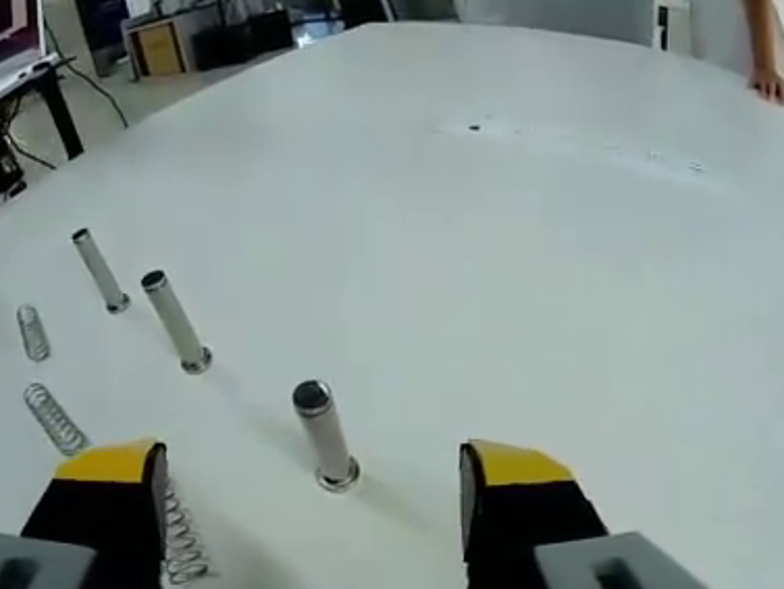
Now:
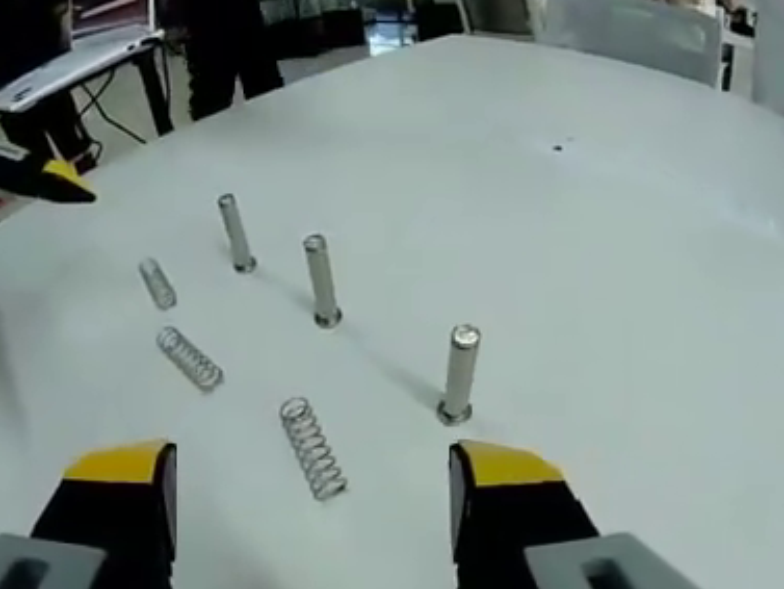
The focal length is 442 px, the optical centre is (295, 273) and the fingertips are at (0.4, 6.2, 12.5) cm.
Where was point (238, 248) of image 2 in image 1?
[106, 287]
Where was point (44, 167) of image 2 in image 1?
out of view
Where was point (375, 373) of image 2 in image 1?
[248, 427]
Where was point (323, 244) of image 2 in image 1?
[165, 282]
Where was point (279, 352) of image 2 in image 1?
[149, 405]
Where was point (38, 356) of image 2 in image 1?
out of view
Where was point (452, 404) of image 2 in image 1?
[329, 467]
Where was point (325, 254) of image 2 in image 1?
[171, 293]
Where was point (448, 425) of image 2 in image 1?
[333, 491]
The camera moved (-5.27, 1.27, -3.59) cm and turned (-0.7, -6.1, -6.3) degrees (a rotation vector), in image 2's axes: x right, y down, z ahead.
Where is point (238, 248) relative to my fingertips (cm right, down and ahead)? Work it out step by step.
Same point in image 1: (106, 287)
Lens distortion: too large to triangulate
Depth by eye ≈ 32.5 cm
Right of the camera = (x - centre x) * depth / focal length = (238 - 295) * 32.5 / 442 = -4.2 cm
Down from the camera = (y - centre y) * depth / focal length = (248 - 273) * 32.5 / 442 = -1.8 cm
From the fingertips = (right, down, depth) - fingertips = (-4.2, -1.8, 32.5) - (0.4, 6.2, 12.5) = (-4.6, -8.0, 20.0) cm
Between the fingers? no
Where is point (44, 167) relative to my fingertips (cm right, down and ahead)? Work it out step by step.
Same point in image 1: out of view, so can't triangulate
Depth by eye ≈ 23.3 cm
Right of the camera ≈ -15.3 cm
Down from the camera ≈ -6.4 cm
From the fingertips = (right, down, depth) - fingertips = (-15.3, -6.4, 23.3) - (0.4, 6.2, 12.5) = (-15.7, -12.6, 10.8) cm
Between the fingers? no
